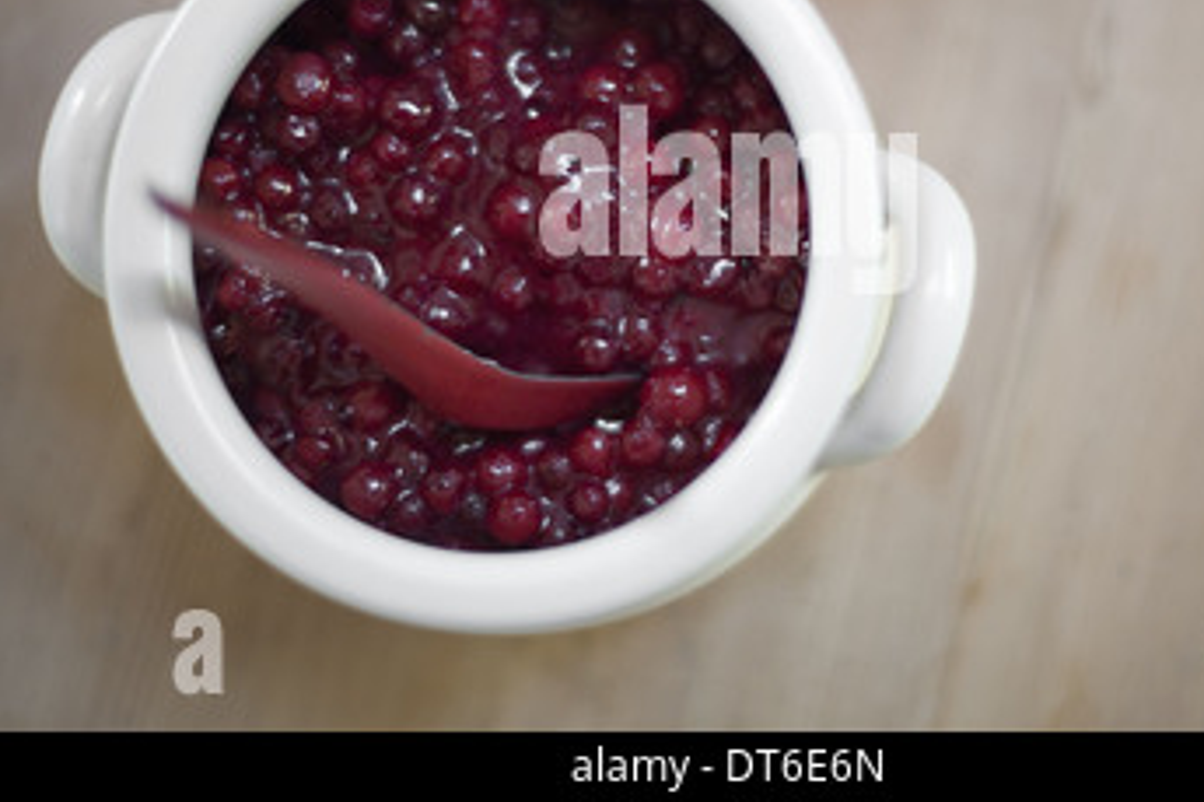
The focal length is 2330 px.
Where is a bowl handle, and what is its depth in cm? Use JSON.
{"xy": [911, 313], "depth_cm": 37.5}
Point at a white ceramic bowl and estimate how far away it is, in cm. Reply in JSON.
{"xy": [824, 365], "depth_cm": 34.3}
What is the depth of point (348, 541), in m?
0.34
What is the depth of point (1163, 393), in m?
0.48
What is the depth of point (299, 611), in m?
0.46
